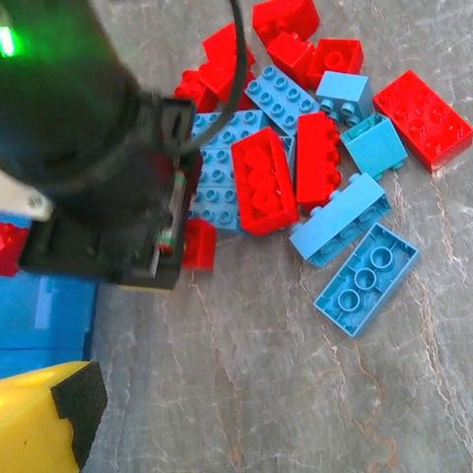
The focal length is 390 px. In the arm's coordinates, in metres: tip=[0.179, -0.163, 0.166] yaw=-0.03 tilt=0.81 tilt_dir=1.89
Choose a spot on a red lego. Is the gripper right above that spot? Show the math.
Red lego: at (336, 54)
Spot straight below the gripper: (384, 364)
Gap right in the picture ≈ -0.012 m
Gap up in the picture ≈ 0.214 m
Picture right, in the arm's axes = (cos(yaw), sin(yaw)) = (cos(-0.03), sin(-0.03)) = (1.000, -0.030)
Picture up, in the arm's axes = (-sin(yaw), cos(yaw)) = (0.030, 1.000)
Move = gap right * picture right + gap up * picture up = -0.012 * (1.000, -0.030) + 0.214 * (0.030, 1.000) = (-0.006, 0.214) m
Target = tip + move = (0.179, -0.163) + (-0.006, 0.214) = (0.173, 0.051) m
Length of the move = sqrt((-0.006)^2 + 0.214^2) = 0.214 m
Lined up (within 0.02 m)? 0.214 >= 0.02, so no
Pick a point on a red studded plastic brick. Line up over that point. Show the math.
Red studded plastic brick: at (435, 133)
Spot straight below the gripper: (384, 364)
Gap right in the picture ≈ 0.046 m
Gap up in the picture ≈ 0.137 m
Picture right, in the arm's axes = (cos(yaw), sin(yaw)) = (cos(-0.03), sin(-0.03)) = (1.000, -0.030)
Picture up, in the arm's axes = (-sin(yaw), cos(yaw)) = (0.030, 1.000)
Move = gap right * picture right + gap up * picture up = 0.046 * (1.000, -0.030) + 0.137 * (0.030, 1.000) = (0.050, 0.136) m
Target = tip + move = (0.179, -0.163) + (0.050, 0.136) = (0.229, -0.027) m
Length of the move = sqrt(0.050^2 + 0.136^2) = 0.145 m
Lined up already (within 0.02 m)? 0.145 >= 0.02, so no
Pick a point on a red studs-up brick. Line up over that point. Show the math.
Red studs-up brick: at (318, 177)
Spot straight below the gripper: (384, 364)
Gap right in the picture ≈ -0.027 m
Gap up in the picture ≈ 0.114 m
Picture right, in the arm's axes = (cos(yaw), sin(yaw)) = (cos(-0.03), sin(-0.03)) = (1.000, -0.030)
Picture up, in the arm's axes = (-sin(yaw), cos(yaw)) = (0.030, 1.000)
Move = gap right * picture right + gap up * picture up = -0.027 * (1.000, -0.030) + 0.114 * (0.030, 1.000) = (-0.024, 0.115) m
Target = tip + move = (0.179, -0.163) + (-0.024, 0.115) = (0.155, -0.048) m
Length of the move = sqrt((-0.024)^2 + 0.115^2) = 0.117 m
Lined up already (within 0.02 m)? 0.117 >= 0.02, so no
